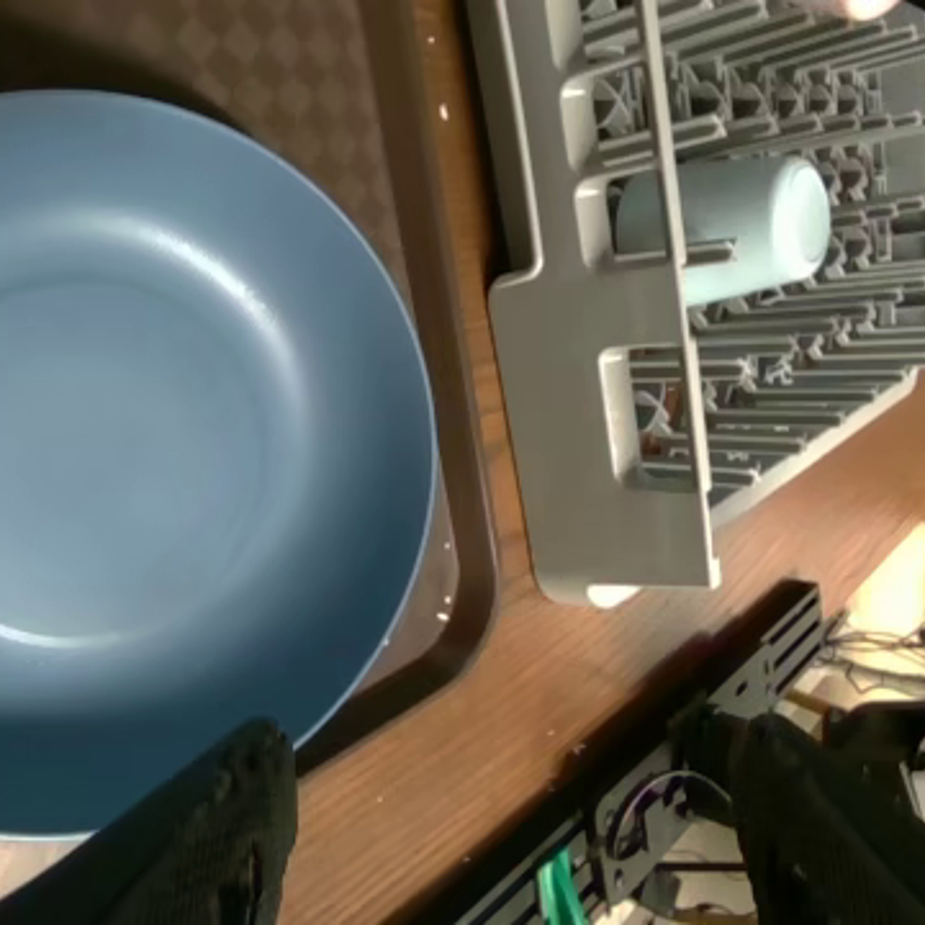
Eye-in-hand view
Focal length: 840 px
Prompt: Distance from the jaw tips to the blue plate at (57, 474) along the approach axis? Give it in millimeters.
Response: 158

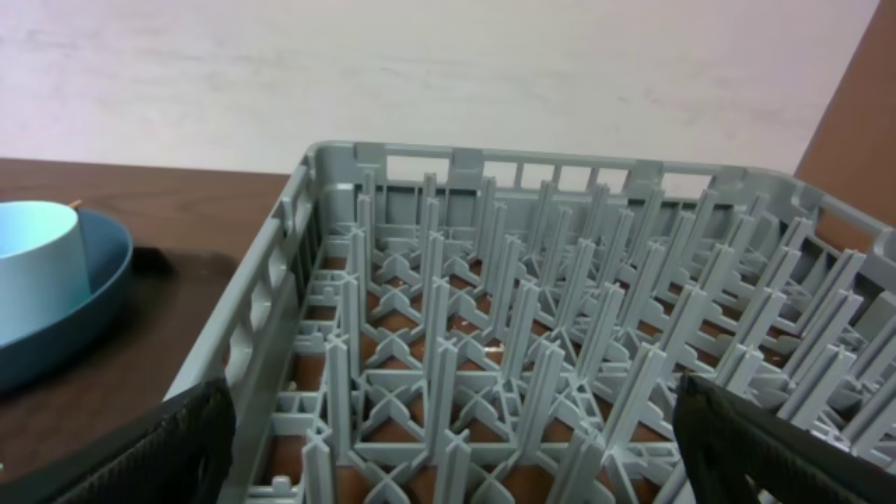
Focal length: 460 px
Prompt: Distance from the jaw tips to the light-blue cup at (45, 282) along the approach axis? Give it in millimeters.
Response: 166

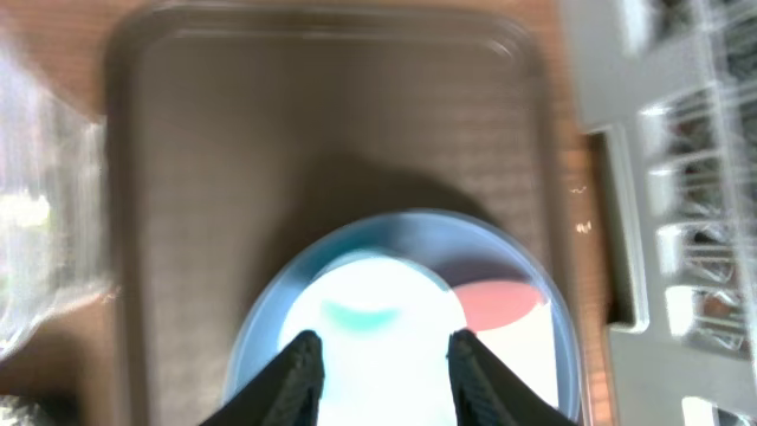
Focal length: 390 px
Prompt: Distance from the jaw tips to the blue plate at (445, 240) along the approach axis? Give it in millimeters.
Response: 138

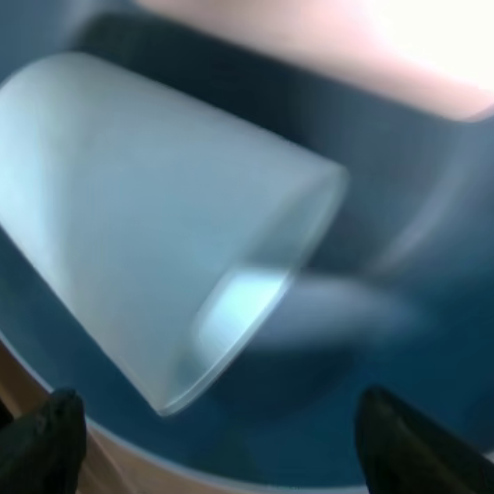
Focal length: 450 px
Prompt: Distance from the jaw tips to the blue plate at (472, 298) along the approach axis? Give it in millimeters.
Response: 36

